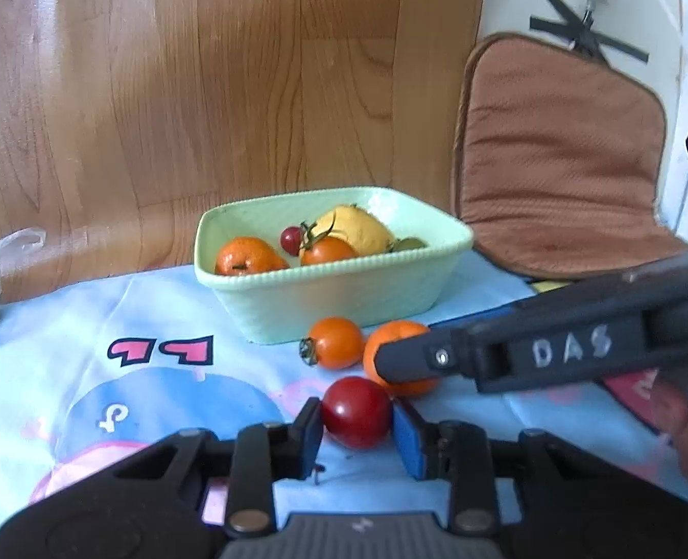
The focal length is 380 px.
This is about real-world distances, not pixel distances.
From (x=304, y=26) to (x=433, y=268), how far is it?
24.7 centimetres

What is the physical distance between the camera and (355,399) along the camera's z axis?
0.136 m

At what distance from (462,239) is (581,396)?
12.2 centimetres

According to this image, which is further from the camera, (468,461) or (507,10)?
(507,10)

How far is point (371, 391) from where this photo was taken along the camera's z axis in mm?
139

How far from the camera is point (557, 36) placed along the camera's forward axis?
1.079ft

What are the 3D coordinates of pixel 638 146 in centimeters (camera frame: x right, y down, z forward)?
(41.1, -20.3, 39.6)

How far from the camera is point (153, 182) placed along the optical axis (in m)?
0.341

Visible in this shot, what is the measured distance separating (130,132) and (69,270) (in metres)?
0.156

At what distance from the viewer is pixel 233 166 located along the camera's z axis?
35.4 centimetres

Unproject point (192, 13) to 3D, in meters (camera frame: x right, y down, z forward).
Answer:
(-0.135, -0.238, 0.256)

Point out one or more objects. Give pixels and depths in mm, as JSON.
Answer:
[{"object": "orange tomato", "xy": [335, 343], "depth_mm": 192}, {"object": "brown cushion", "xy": [557, 161], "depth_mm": 389}, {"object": "red tomato", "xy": [356, 412], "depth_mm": 134}, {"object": "green bowl", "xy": [342, 294], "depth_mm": 208}, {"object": "cloth", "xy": [159, 376], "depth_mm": 196}]

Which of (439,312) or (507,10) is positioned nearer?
(439,312)

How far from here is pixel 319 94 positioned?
33.2 cm

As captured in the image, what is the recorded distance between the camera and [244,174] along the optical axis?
36.1cm

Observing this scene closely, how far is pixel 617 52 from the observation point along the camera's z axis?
34.2 centimetres

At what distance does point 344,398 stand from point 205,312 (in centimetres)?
15.5

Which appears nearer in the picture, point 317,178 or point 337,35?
point 337,35
